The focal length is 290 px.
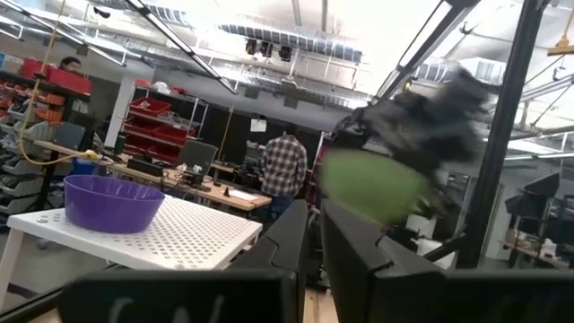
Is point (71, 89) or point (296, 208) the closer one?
point (296, 208)

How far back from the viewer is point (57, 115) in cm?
248.8

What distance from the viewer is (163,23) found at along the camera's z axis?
12.999ft

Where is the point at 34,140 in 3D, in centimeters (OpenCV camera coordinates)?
(-207.6, -19.6, 234.0)

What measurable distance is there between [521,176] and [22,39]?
25.876ft

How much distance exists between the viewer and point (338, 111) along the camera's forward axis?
15.450 ft

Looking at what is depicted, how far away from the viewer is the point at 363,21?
321.0 cm

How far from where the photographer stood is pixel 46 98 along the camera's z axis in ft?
8.004

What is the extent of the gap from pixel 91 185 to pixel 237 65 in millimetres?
4548

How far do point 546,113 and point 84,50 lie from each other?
6.741 meters

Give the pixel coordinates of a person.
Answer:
(284, 170)

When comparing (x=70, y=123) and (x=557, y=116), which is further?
(x=557, y=116)

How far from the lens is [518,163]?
4265 mm

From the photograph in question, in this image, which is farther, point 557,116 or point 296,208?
point 557,116

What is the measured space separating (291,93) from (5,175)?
11.747ft

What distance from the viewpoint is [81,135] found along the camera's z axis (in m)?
2.372

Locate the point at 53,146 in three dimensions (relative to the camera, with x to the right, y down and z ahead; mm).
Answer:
(-1890, -142, 2299)

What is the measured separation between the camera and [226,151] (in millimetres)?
4569
